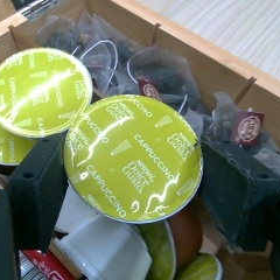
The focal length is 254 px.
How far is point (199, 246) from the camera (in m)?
0.14
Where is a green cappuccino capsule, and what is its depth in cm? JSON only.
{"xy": [133, 157], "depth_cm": 8.6}
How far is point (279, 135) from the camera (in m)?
0.15
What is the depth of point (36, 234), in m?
0.07
